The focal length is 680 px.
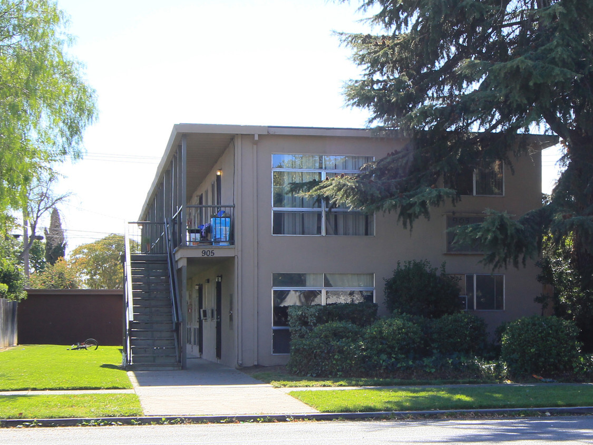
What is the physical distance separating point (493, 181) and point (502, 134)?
130 inches

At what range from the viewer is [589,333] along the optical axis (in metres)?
17.2

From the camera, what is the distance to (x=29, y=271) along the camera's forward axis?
57.9 m

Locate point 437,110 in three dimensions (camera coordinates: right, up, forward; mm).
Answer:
(3324, 2635, 15873)

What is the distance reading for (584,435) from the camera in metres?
8.85

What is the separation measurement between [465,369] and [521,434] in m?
6.29

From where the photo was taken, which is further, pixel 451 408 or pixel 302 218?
pixel 302 218

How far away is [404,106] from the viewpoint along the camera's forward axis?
55.6 feet

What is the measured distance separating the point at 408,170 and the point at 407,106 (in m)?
1.59

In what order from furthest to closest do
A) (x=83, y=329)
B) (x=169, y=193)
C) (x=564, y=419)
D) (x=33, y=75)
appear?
(x=83, y=329) → (x=169, y=193) → (x=33, y=75) → (x=564, y=419)

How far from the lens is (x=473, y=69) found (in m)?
14.6

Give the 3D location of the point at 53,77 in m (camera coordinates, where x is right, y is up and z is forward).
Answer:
(-5.93, 3.53, 16.59)

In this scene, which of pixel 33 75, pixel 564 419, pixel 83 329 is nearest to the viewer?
pixel 564 419

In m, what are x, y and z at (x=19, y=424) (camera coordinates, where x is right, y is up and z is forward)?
(-3.97, -2.90, 9.75)

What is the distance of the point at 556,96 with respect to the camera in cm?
1476

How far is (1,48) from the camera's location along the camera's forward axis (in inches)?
645

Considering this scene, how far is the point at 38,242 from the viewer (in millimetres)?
61620

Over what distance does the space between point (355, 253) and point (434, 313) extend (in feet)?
8.80

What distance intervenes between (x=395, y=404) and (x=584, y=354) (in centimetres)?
649

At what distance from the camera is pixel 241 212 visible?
18.0m

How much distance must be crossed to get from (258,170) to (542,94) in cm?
758

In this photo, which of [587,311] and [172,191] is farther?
[172,191]

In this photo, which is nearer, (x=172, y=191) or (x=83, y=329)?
(x=172, y=191)
